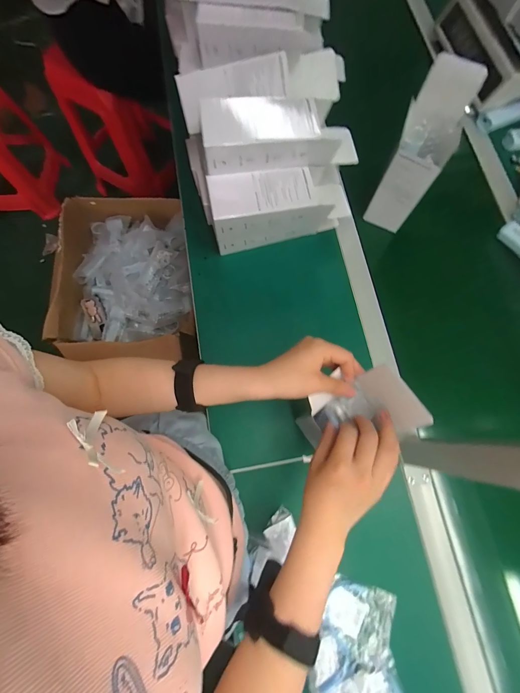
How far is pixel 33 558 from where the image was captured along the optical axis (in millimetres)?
141

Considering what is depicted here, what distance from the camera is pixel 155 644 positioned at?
0.551 ft

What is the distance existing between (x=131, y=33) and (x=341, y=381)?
113.4 cm

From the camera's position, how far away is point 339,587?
1.450ft

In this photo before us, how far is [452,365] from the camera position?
0.641m

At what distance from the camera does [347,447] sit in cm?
30.4

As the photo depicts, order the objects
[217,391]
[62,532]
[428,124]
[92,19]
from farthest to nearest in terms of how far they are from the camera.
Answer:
[92,19] → [428,124] → [217,391] → [62,532]

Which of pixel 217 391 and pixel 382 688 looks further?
pixel 382 688

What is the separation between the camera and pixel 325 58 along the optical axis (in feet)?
1.621

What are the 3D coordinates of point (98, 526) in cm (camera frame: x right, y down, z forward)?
(-8.9, 9.9, 16.9)

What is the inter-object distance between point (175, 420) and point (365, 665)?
0.421m

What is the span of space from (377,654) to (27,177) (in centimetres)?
182.1

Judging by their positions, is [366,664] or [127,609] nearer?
[127,609]

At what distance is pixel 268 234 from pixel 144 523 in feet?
1.605

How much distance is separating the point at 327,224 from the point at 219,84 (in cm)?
29.2

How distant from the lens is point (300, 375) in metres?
0.328

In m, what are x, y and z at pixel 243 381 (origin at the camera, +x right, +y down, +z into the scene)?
(-0.018, 0.039, 0.338)

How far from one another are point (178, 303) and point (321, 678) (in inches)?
40.16

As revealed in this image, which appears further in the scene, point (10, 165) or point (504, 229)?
point (10, 165)

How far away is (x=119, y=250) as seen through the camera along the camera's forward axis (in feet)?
3.767

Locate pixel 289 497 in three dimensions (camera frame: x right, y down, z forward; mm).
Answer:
(46, 232, 473)

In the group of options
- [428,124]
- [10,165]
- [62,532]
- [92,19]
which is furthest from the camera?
[10,165]

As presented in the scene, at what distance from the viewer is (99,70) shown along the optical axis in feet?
3.171
